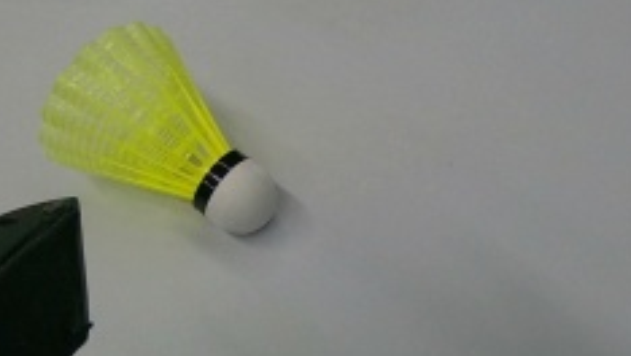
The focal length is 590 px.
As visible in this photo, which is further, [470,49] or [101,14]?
[101,14]

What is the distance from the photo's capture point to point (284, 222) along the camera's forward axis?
0.706 feet

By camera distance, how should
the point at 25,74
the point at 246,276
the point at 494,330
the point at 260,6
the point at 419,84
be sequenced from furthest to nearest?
the point at 260,6, the point at 25,74, the point at 419,84, the point at 246,276, the point at 494,330

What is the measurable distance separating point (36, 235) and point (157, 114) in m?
0.140

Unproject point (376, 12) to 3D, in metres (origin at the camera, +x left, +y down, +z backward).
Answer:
(-0.031, -0.086, -0.302)

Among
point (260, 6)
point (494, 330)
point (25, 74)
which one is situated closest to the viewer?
point (494, 330)

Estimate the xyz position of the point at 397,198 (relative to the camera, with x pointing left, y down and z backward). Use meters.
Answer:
(-0.030, 0.007, -0.218)

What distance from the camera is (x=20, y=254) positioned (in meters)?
0.064

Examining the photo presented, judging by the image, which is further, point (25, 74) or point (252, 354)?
point (25, 74)

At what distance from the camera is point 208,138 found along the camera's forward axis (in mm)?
210

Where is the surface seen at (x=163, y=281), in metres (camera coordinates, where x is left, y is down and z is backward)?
(0.053, 0.036, -0.202)

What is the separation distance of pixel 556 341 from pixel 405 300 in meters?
0.046

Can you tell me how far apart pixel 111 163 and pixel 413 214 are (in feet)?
0.359

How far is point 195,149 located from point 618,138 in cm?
16.1

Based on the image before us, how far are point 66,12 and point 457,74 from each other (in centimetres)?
21.7

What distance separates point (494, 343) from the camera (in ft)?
0.582

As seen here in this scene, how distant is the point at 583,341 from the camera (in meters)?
0.175

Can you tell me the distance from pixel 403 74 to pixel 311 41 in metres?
0.051

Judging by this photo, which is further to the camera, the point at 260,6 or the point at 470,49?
the point at 260,6

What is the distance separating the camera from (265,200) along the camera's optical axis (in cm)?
20.7

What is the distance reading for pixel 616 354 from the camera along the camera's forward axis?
0.172 m

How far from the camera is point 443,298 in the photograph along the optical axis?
189 mm

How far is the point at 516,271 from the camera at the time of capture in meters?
0.193
